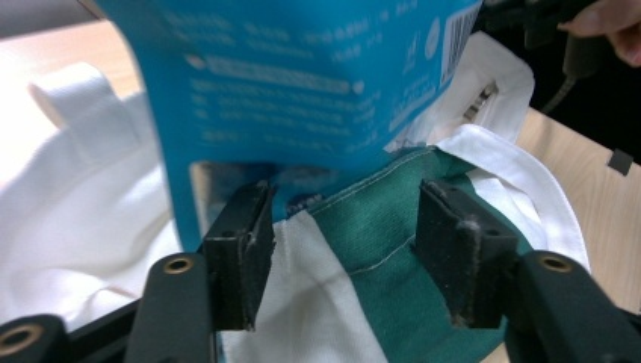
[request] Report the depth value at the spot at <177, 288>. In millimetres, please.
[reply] ~60 millimetres
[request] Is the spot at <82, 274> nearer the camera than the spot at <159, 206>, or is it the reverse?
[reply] The spot at <82, 274>
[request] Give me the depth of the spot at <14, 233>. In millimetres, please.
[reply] ~205 millimetres
